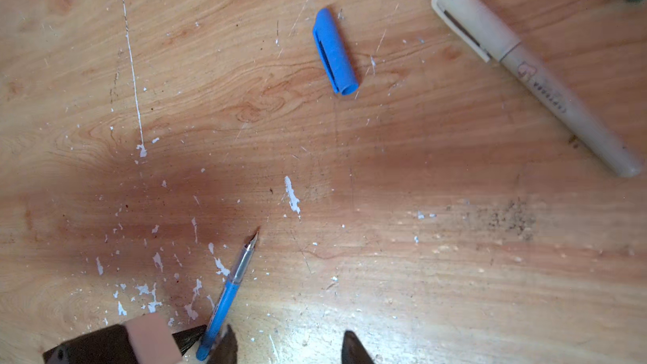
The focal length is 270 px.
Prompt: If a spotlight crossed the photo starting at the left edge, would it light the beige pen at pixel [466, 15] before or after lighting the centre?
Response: After.

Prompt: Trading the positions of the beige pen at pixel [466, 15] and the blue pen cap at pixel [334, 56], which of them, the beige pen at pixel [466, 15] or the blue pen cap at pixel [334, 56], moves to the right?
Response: The blue pen cap.

